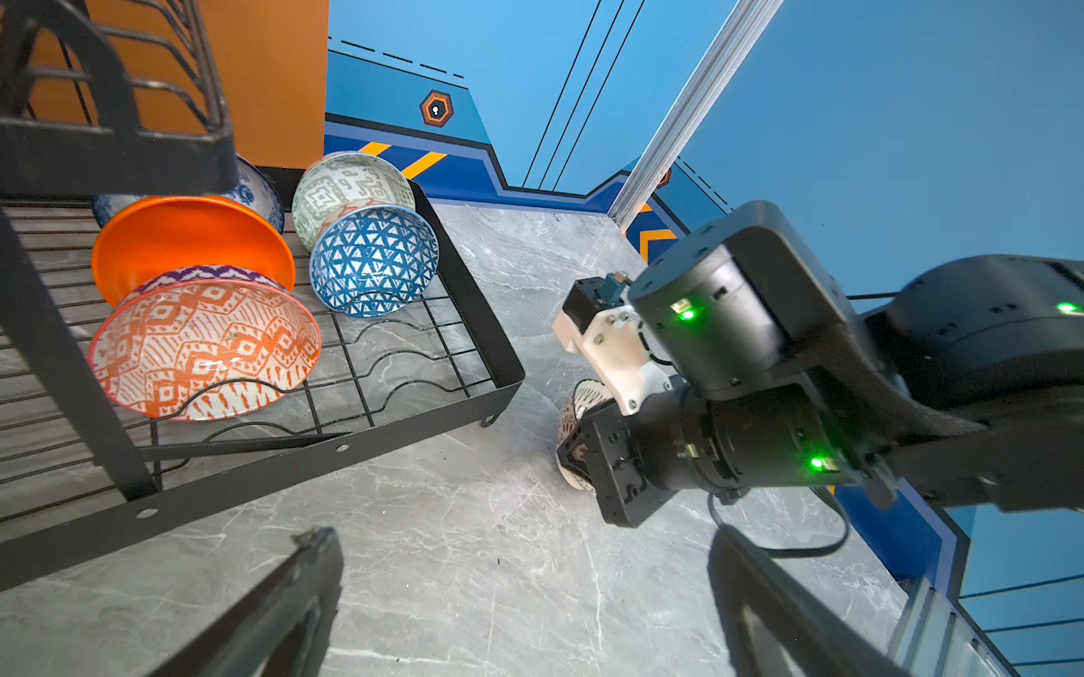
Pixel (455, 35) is 19.2 cm above the table.
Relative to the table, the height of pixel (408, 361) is 1.7 cm.
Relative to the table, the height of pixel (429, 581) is 0.0 cm.
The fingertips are 23.1 cm off the table.
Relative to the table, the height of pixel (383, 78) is 12.8 cm.
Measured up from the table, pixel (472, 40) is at 19.4 cm.
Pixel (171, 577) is 0.0 cm above the table.
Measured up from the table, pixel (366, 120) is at 7.7 cm.
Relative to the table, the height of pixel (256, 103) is 7.3 cm.
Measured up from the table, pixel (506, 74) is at 17.2 cm.
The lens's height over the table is 32.6 cm.
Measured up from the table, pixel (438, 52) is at 17.0 cm.
